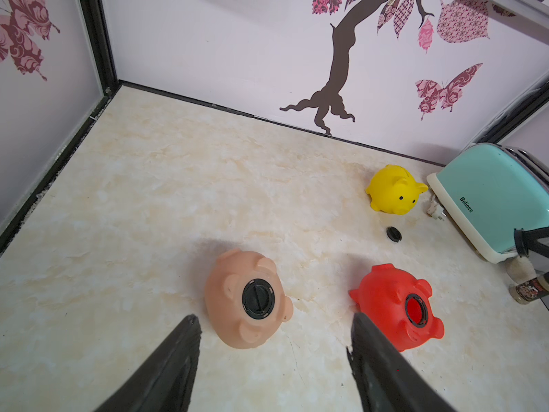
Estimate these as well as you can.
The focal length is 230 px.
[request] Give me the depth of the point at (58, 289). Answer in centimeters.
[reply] 31.0cm
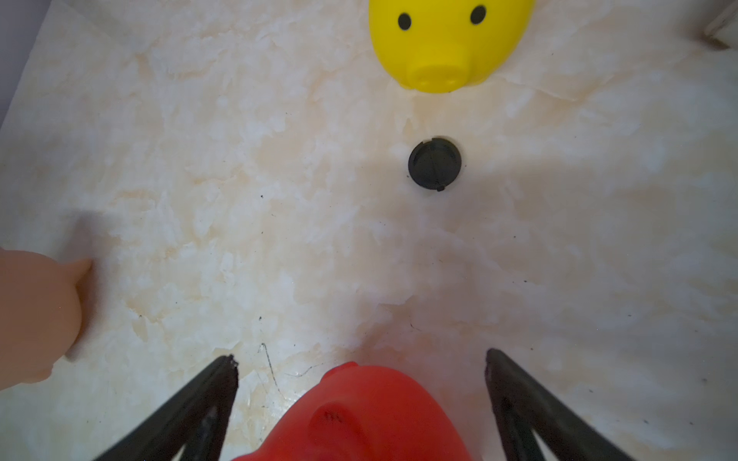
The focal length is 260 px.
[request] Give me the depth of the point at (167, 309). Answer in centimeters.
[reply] 24.6cm
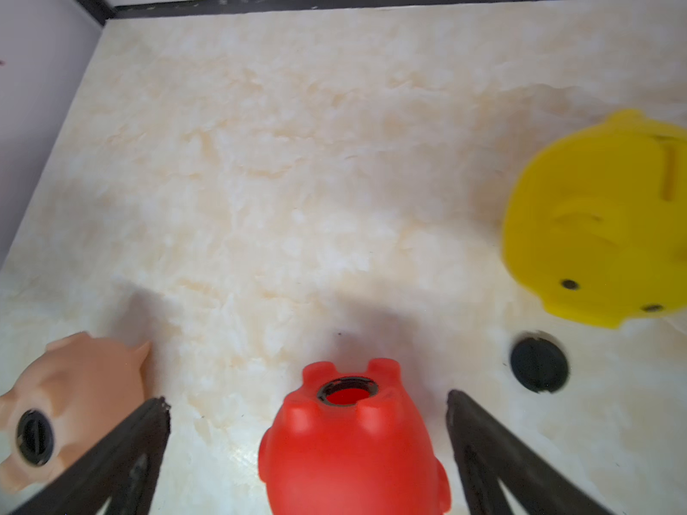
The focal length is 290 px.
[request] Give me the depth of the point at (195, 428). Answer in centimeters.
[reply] 28.6cm
